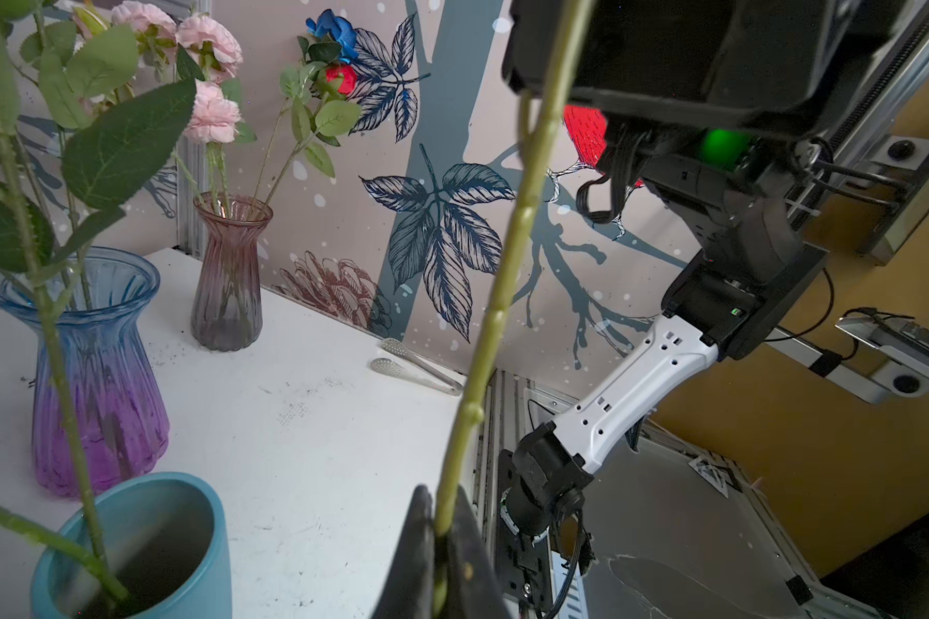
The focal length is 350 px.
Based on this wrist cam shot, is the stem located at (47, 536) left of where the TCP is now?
yes
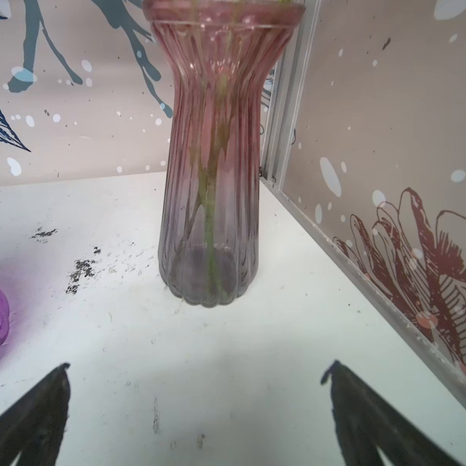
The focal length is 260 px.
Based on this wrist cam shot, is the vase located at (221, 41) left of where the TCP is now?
no
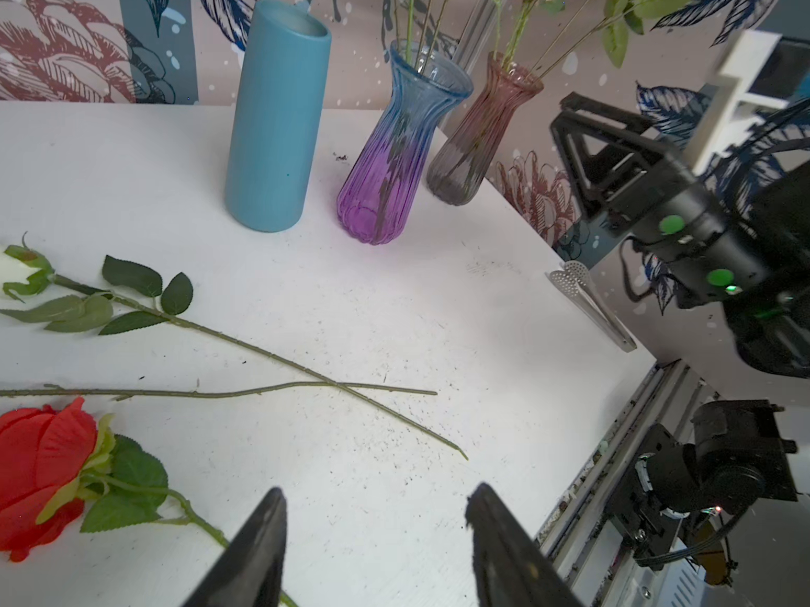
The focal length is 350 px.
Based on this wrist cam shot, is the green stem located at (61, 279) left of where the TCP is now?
yes
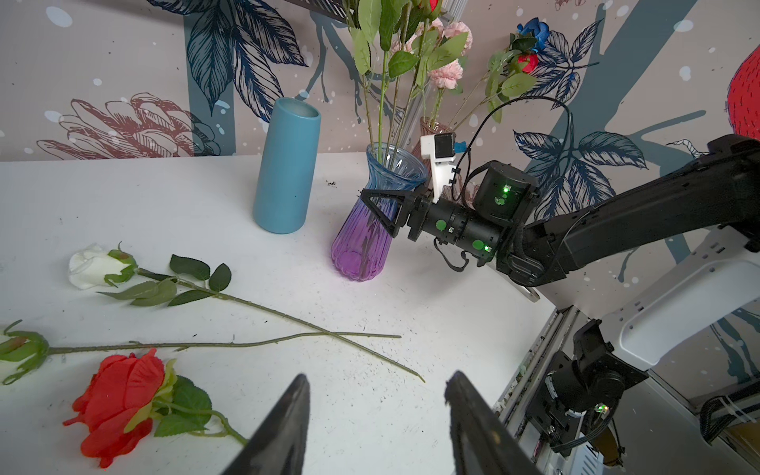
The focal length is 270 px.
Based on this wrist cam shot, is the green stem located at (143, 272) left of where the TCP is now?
yes
